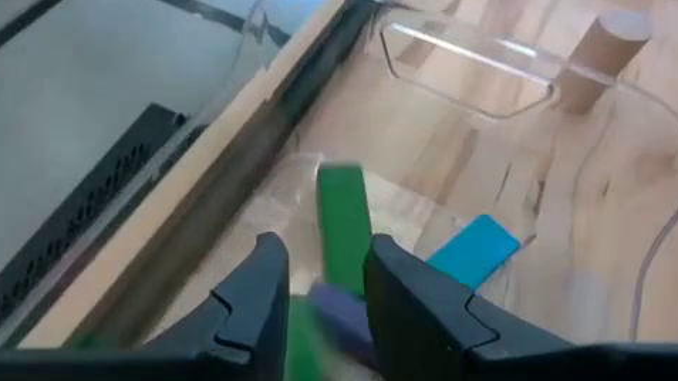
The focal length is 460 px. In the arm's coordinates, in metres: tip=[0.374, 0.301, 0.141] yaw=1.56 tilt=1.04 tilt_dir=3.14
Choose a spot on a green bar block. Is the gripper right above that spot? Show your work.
Green bar block: pixel (344, 222)
Spot straight below the gripper: (313, 380)
Error right in the image ≈ 0.020 m
Error up in the image ≈ 0.079 m
Image right, in the arm's axes = (cos(yaw), sin(yaw)) = (cos(1.56), sin(1.56)) = (0.011, 1.000)
Image up, in the arm's axes = (-sin(yaw), cos(yaw)) = (-1.000, 0.011)
Move = error right × image right + error up × image up = 0.020 × (0.011, 1.000) + 0.079 × (-1.000, 0.011) = (-0.079, 0.021) m
New position = tip + move = (0.374, 0.301) + (-0.079, 0.021) = (0.295, 0.322) m
Distance to move = √((-0.079)² + 0.021²) = 0.082 m
Lined up (within 0.02 m)? 0.082 ≥ 0.02, so no
